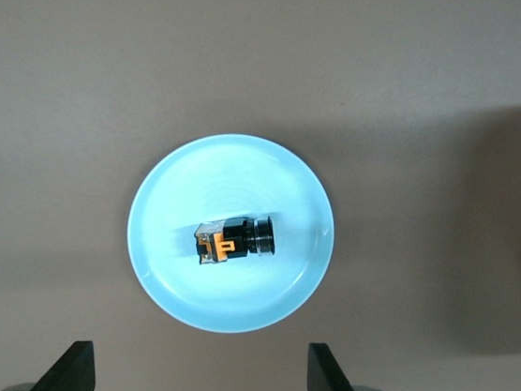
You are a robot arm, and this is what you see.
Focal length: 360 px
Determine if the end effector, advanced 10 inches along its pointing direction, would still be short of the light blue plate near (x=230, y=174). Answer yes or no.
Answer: No
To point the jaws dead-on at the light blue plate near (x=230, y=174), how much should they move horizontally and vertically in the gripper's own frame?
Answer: 0.6 inches to the right, 3.7 inches up
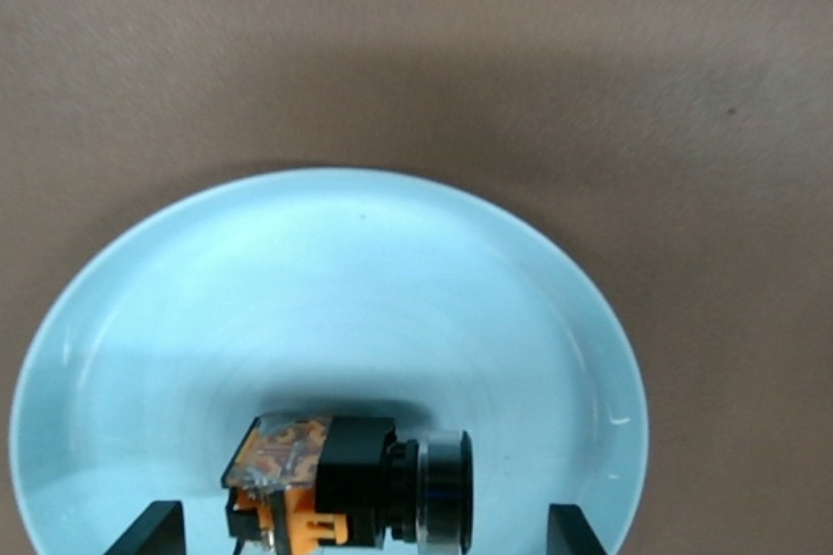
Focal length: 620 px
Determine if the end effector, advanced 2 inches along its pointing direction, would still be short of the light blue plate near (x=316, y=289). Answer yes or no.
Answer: No
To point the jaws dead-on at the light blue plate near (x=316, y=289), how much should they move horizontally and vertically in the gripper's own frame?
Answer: 0.6 inches to the left, 2.6 inches up
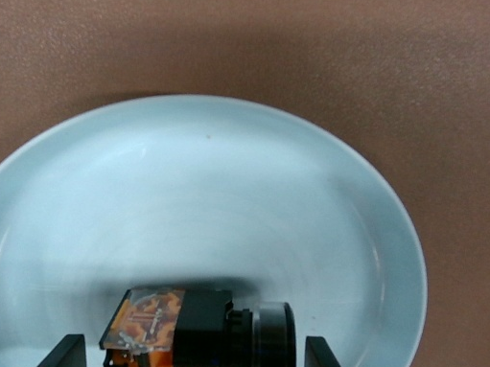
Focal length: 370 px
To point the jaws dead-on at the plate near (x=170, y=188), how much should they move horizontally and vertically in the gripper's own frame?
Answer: 0.3 inches to the left, 2.9 inches up
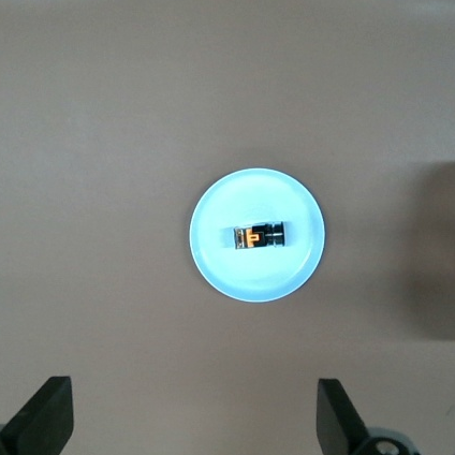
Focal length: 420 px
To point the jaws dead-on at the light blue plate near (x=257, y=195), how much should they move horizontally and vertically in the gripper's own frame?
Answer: 2.3 inches to the right, 3.6 inches up
